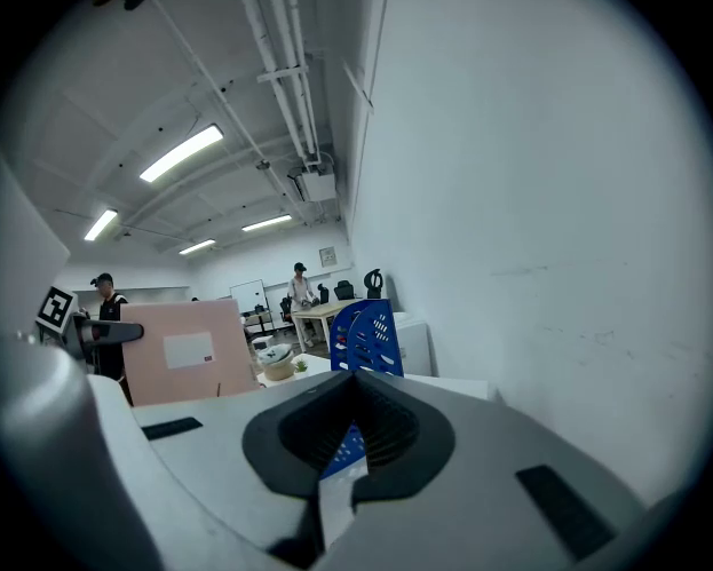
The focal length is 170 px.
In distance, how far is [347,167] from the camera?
8.451 feet

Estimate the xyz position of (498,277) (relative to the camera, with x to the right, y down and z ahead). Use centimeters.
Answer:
(35.6, -1.9, 36.6)

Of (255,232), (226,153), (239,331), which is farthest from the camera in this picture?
(255,232)

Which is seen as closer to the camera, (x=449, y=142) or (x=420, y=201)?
(x=449, y=142)

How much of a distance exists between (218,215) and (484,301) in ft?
18.881

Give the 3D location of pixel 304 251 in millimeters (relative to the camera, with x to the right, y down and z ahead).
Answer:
(-1685, -1126, 5456)

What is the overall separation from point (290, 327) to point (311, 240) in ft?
9.835

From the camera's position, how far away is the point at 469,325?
1.697 ft

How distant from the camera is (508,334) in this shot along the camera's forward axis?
0.349 m

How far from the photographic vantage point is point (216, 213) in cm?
368.4

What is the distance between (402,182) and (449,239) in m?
0.444

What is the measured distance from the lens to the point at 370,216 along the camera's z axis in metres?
1.737

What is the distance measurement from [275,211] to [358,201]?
132.74 inches

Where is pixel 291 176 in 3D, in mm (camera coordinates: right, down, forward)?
(-1109, -1869, 2557)

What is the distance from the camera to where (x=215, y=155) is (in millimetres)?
2011

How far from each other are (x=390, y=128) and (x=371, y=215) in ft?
3.202

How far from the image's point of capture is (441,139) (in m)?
0.413

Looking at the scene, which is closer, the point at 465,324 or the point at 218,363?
the point at 218,363

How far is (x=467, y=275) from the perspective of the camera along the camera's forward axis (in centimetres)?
49.4

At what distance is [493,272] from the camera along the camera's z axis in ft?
1.247

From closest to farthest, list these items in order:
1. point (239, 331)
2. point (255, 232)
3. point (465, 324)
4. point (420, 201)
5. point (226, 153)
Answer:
point (239, 331) → point (465, 324) → point (420, 201) → point (226, 153) → point (255, 232)

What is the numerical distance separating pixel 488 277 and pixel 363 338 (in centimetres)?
37.3
